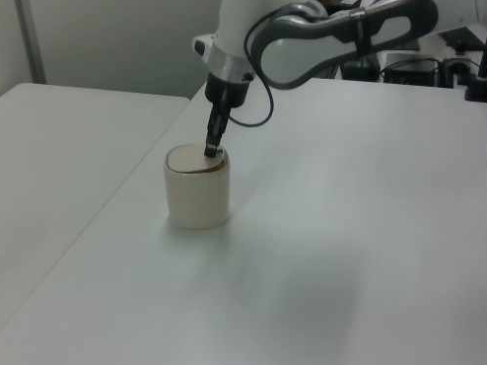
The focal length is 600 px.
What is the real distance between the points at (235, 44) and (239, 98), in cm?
10.5
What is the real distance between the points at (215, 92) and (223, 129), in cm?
8.8
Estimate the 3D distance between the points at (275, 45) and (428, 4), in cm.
20.7
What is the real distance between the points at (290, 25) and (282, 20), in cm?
2.3
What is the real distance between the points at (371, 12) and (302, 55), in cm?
10.6
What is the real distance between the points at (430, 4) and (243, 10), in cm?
27.2
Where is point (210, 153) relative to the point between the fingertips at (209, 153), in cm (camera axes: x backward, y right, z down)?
1.7, 0.1, 0.2
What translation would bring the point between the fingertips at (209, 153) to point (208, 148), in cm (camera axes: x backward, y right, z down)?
2.4, -0.3, -0.6
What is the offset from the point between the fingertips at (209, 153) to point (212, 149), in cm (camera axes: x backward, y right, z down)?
2.4, 0.4, -0.4
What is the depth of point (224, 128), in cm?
111.2
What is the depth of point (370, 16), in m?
0.82
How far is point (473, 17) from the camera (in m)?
0.83
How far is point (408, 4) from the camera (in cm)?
80.5
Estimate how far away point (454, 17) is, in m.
0.82
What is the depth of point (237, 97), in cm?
104.8
